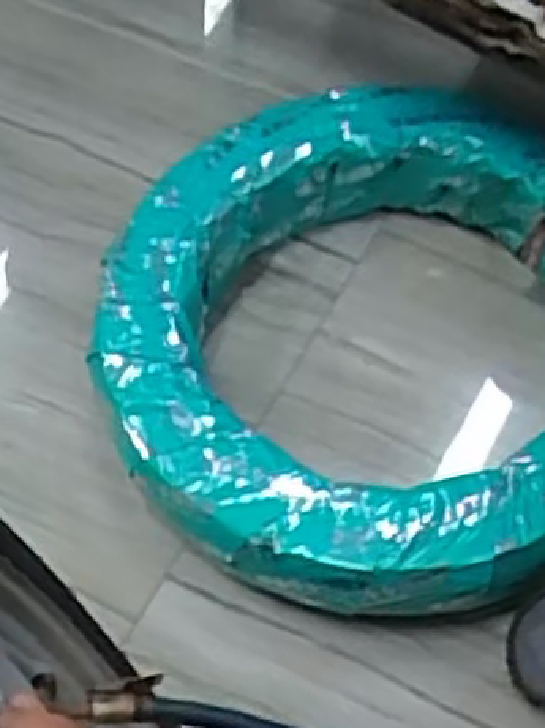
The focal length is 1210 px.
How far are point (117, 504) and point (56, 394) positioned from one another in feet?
0.32

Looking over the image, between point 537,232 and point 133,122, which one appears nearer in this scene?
point 537,232

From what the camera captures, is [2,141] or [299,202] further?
[2,141]

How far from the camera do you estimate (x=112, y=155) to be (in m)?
0.93

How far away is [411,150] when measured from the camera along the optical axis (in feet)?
2.75

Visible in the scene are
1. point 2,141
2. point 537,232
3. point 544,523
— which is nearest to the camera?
point 544,523

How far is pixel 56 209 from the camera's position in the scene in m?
0.90

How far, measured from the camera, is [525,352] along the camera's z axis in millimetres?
825

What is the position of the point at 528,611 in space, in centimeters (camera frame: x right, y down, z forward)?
(14.5, 14.1, 67.0)

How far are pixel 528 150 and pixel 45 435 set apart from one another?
37.5 centimetres

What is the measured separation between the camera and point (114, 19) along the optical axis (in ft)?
3.32

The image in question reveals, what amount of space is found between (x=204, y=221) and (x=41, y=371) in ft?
0.49

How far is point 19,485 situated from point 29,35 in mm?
401

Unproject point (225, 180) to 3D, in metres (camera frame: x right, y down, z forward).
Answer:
(-0.030, -0.117, 0.811)

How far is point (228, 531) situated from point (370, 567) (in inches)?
3.25

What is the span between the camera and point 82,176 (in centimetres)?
91.6

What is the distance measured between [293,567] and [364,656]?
0.260 feet

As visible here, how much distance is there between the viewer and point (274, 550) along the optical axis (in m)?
0.67

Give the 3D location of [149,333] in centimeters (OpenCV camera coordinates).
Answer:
(-7.4, -1.7, 74.7)

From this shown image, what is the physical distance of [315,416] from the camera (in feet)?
2.63

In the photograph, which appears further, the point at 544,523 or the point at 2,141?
the point at 2,141

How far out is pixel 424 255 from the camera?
2.886 ft

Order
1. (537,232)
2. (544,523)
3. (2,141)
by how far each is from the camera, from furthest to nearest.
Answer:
(2,141) → (537,232) → (544,523)
